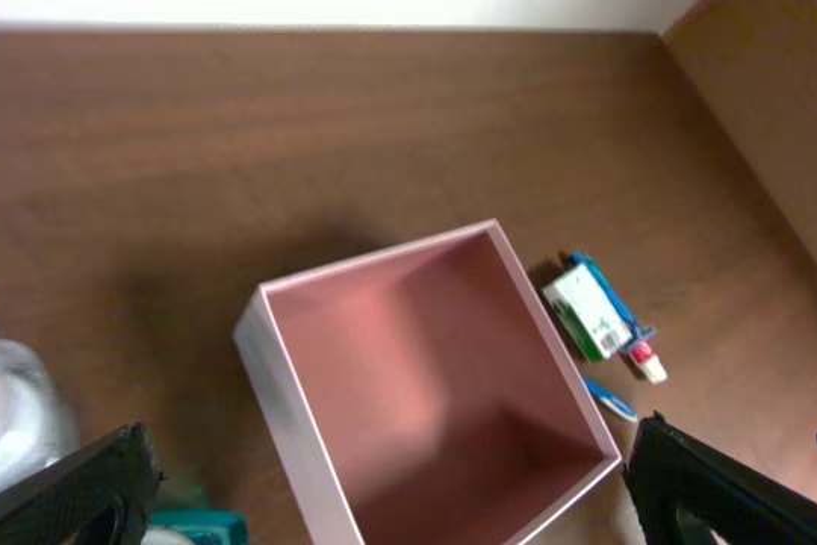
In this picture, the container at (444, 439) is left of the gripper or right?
The answer is right.
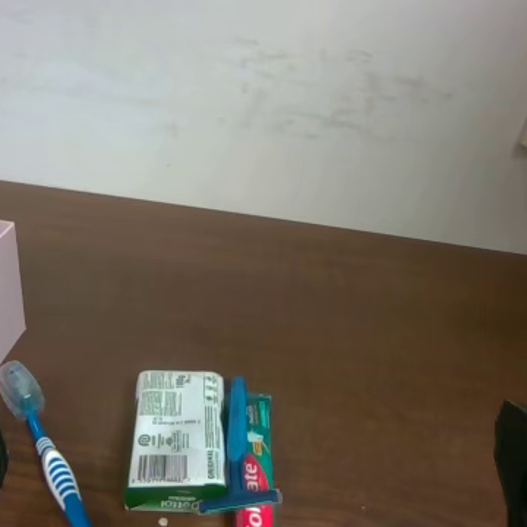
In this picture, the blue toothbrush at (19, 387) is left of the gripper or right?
The answer is left.
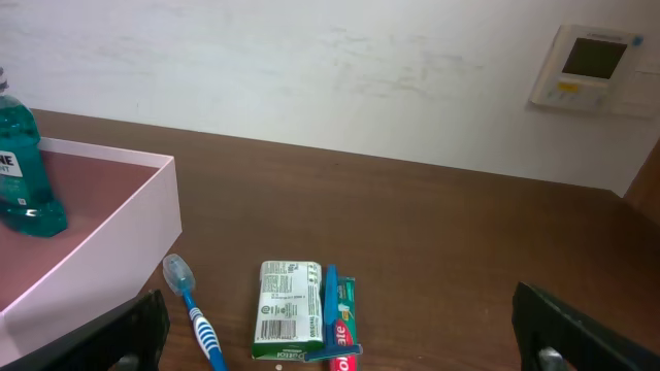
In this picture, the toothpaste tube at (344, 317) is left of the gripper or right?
The answer is right.
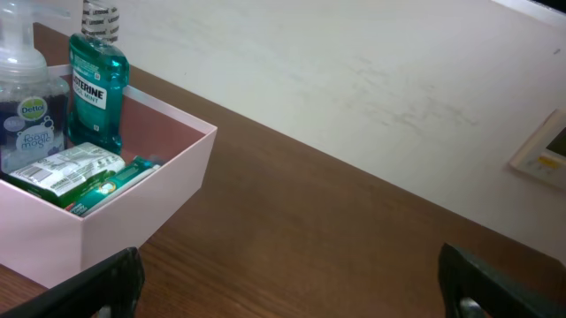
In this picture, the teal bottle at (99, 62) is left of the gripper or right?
The answer is left.
